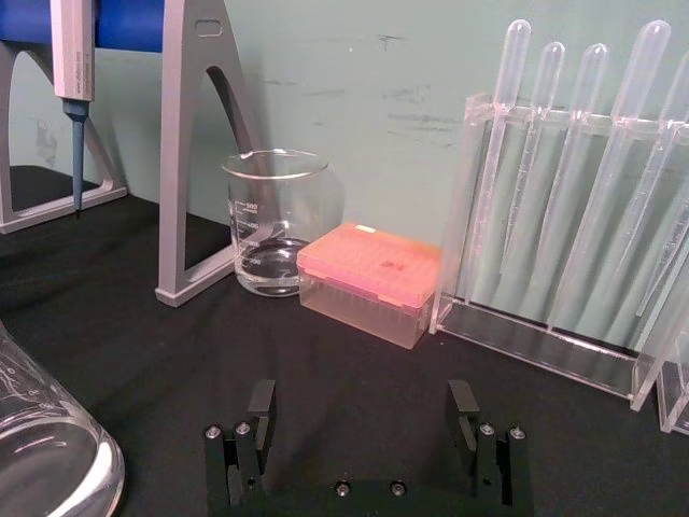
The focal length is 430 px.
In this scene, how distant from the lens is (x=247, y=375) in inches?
12.00

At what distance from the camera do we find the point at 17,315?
0.358m

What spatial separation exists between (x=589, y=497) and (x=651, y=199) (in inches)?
7.78

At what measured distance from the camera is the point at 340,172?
1.374 feet

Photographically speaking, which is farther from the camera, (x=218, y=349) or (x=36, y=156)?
(x=36, y=156)

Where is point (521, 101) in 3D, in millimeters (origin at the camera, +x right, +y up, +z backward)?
(131, 114, -307)

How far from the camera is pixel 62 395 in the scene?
8.18 inches

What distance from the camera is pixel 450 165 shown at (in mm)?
360

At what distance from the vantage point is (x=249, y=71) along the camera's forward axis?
427mm

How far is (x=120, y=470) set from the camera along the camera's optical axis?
8.68 inches

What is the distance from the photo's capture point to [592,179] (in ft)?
1.002

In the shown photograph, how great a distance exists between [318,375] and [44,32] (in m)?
0.412

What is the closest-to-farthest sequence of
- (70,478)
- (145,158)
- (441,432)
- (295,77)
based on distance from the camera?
(70,478) < (441,432) < (295,77) < (145,158)

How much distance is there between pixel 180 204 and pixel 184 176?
0.077 ft

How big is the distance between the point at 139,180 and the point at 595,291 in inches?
22.47

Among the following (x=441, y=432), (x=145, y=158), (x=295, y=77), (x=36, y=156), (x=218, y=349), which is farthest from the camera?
(x=36, y=156)

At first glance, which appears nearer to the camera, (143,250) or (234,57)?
(234,57)

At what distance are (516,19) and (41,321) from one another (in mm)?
437

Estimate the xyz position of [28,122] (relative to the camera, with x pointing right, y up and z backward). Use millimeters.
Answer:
(-522, 228, -699)

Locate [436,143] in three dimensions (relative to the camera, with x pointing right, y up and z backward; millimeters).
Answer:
(80, 97, -359)

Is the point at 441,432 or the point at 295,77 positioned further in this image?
the point at 295,77

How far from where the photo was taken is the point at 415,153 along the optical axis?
1.219 feet

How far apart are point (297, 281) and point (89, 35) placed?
27.2cm
